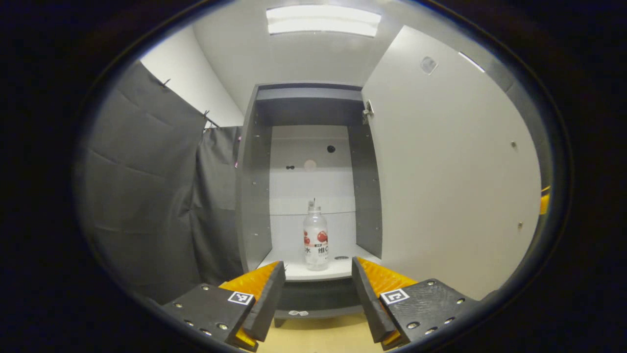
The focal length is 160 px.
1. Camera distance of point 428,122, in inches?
7.7in
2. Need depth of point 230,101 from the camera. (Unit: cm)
227.5cm
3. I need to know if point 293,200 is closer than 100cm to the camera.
yes
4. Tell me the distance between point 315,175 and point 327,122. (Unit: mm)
293mm
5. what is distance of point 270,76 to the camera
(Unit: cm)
188.2cm
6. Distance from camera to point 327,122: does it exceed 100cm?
no
